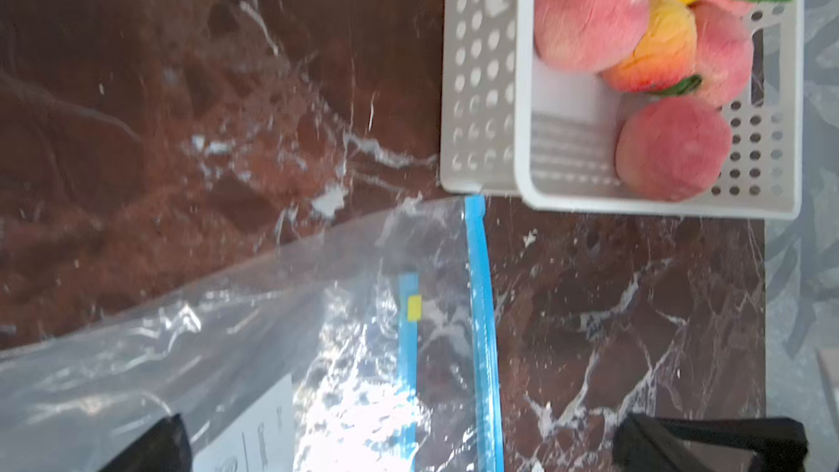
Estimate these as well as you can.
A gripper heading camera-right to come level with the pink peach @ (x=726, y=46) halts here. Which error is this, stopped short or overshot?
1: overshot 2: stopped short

2

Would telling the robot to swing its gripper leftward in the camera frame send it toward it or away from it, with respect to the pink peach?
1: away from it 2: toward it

1

